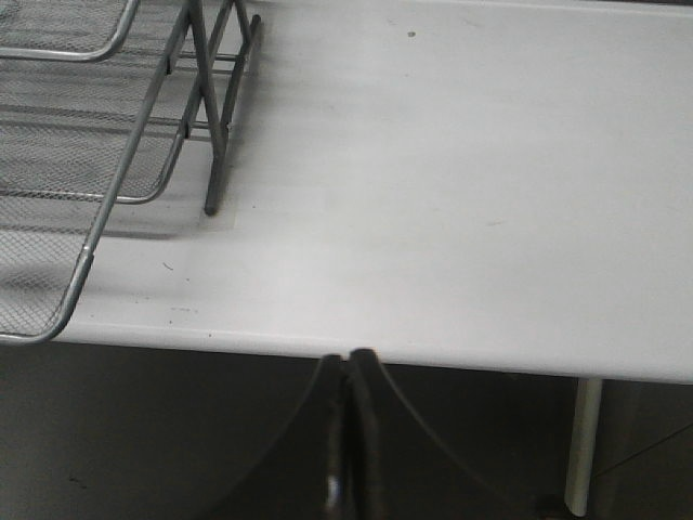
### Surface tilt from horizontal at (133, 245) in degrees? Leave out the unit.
0

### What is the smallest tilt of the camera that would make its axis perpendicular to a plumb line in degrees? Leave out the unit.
57

